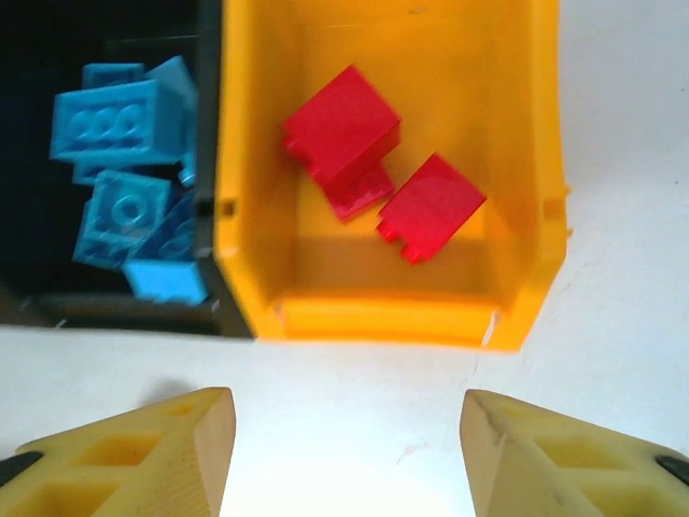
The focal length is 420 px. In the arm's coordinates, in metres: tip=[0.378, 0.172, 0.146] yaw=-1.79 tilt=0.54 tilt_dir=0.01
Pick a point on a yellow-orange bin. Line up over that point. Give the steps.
Yellow-orange bin: pixel (366, 318)
Spot straight below the gripper: (376, 346)
Error right in the image ≈ -0.004 m
Error up in the image ≈ 0.012 m
Image right, in the arm's axes = (cos(yaw), sin(yaw)) = (cos(-1.79), sin(-1.79)) = (-0.217, -0.976)
Image up, in the arm's axes = (-sin(yaw), cos(yaw)) = (0.976, -0.217)
Move = error right × image right + error up × image up = -0.004 × (-0.217, -0.976) + 0.012 × (0.976, -0.217) = (0.013, 0.001) m
Target = tip + move = (0.378, 0.172) + (0.013, 0.001) = (0.391, 0.173) m
Distance to move = √(0.013² + 0.001²) = 0.013 m
Lined up to begin with (within 0.02 m)? 0.013 < 0.02, so yes
